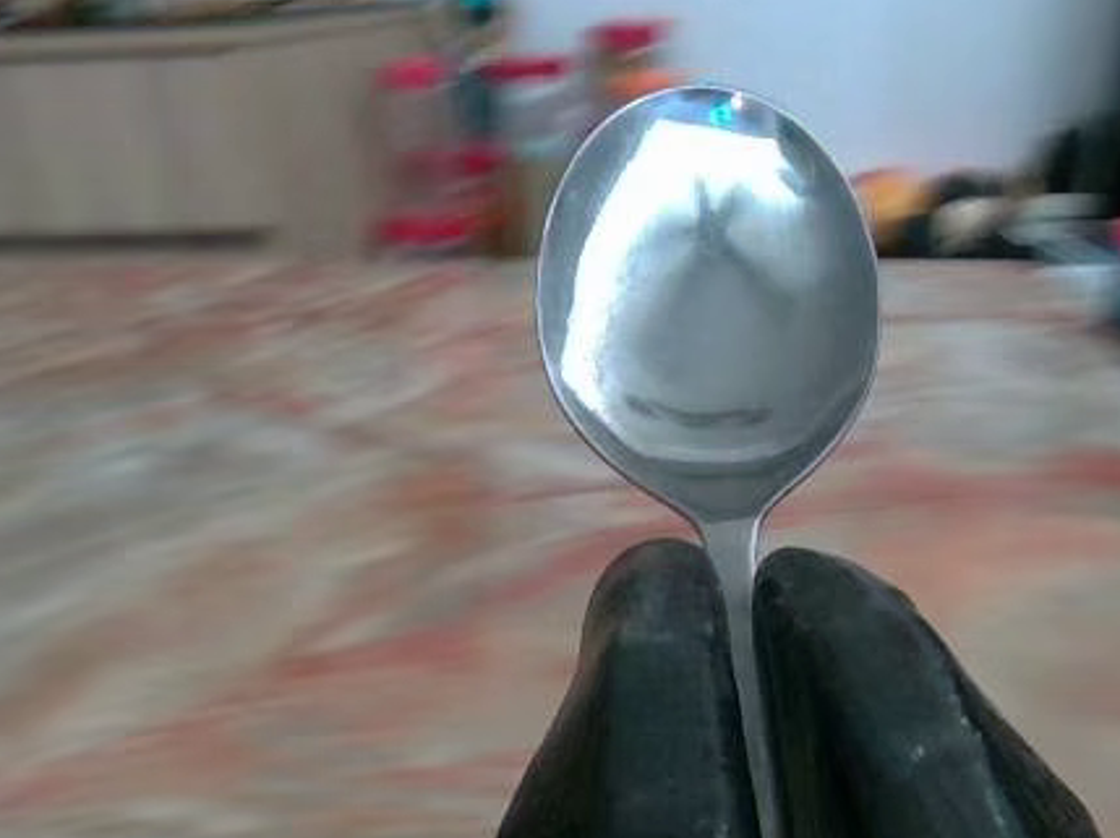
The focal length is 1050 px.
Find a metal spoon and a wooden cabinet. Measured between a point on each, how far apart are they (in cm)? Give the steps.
Metal spoon: pixel (706, 293), depth ≈ 12.3 cm
Wooden cabinet: pixel (56, 147), depth ≈ 83.2 cm
Offset in the image plane ≈ 54.5 cm
Depth offset = 83.2 - 12.3 = 70.9 cm
Straight-line distance = √(offset in the image plane² + depth offset²) = √(54.5² + 70.9²) = 89.4 cm
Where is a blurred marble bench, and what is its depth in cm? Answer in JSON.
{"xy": [129, 580], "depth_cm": 36.9}
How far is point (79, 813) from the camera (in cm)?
26.4
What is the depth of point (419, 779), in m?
0.27
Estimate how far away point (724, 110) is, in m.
0.13
